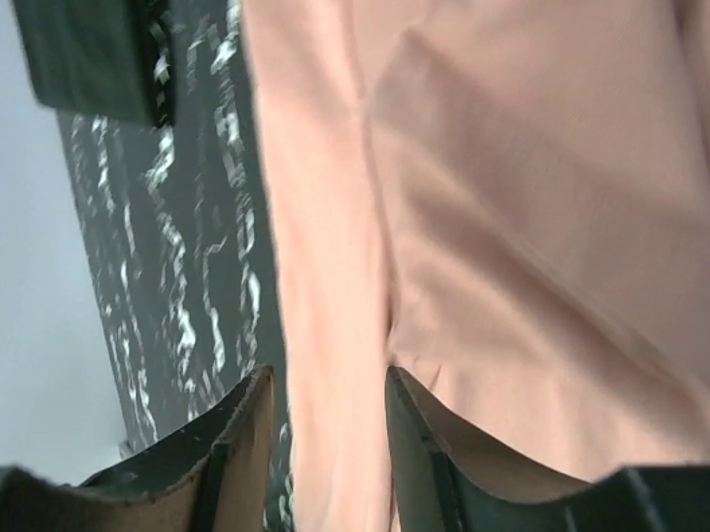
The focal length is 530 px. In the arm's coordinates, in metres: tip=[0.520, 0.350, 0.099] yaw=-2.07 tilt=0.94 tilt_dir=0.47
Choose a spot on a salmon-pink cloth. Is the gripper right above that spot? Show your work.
Salmon-pink cloth: at (513, 163)
Spot straight below the gripper: (456, 318)
Offset right in the picture ≈ 0.017 m
Offset up in the picture ≈ 0.055 m
Picture right, in the arm's axes = (cos(yaw), sin(yaw)) = (cos(-2.07), sin(-2.07)) = (-0.479, -0.878)
Picture up, in the arm's axes = (-sin(yaw), cos(yaw)) = (0.878, -0.479)
Move = offset right * picture right + offset up * picture up = 0.017 * (-0.479, -0.878) + 0.055 * (0.878, -0.479) = (0.040, -0.041) m
Goal = tip + move = (0.520, 0.350) + (0.040, -0.041) = (0.560, 0.309) m
Length of the move = sqrt(0.040^2 + (-0.041)^2) = 0.057 m
Lined up (within 0.02 m)? 0.057 >= 0.02, so no
